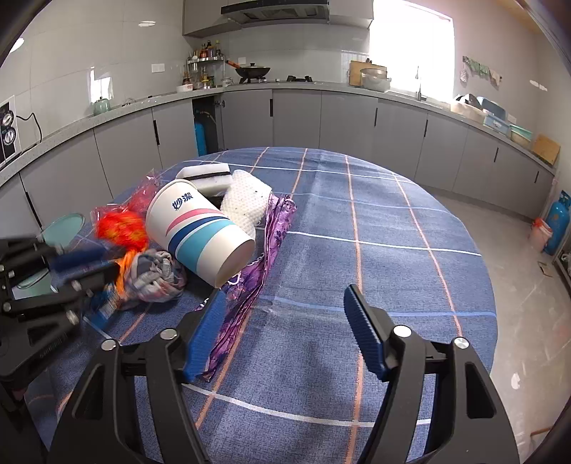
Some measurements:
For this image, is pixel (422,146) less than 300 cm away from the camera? Yes.
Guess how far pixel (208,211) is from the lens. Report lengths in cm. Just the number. 17.2
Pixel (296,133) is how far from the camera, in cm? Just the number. 165.5
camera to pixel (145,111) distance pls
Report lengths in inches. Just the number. 34.1
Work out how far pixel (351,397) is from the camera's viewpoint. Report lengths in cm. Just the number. 10.5
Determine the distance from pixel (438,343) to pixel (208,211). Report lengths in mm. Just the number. 175
